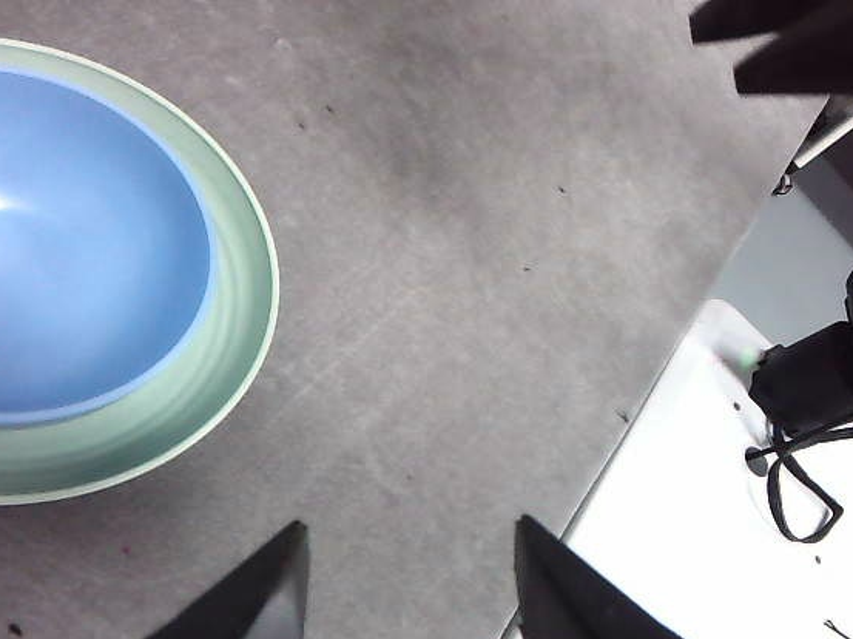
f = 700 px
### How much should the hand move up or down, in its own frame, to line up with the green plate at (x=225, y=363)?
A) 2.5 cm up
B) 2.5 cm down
B

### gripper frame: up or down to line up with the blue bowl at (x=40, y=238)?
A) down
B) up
B

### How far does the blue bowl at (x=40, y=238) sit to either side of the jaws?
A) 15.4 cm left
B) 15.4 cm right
A

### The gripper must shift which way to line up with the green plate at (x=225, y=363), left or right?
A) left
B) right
A

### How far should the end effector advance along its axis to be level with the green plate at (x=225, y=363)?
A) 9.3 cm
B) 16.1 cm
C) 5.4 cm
B

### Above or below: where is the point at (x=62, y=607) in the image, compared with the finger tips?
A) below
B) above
A

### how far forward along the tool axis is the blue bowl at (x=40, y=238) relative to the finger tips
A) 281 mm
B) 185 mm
B

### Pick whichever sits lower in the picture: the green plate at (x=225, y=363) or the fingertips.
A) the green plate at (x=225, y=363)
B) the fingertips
B

